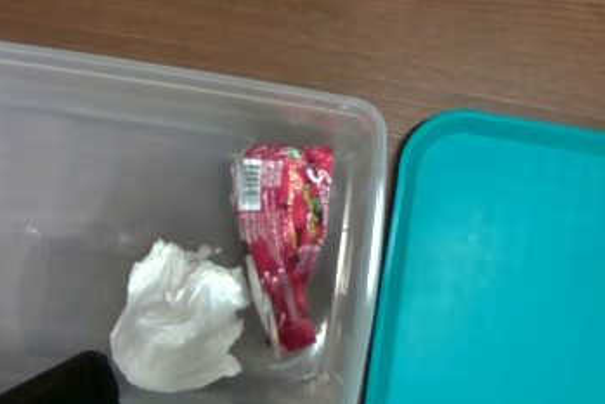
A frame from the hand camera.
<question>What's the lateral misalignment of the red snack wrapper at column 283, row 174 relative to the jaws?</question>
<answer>Left by 2.7 inches.</answer>
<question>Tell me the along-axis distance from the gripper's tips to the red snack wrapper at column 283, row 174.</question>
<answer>About 10.5 inches.</answer>
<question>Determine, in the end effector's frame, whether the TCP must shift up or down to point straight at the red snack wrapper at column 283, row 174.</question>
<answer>Down.</answer>
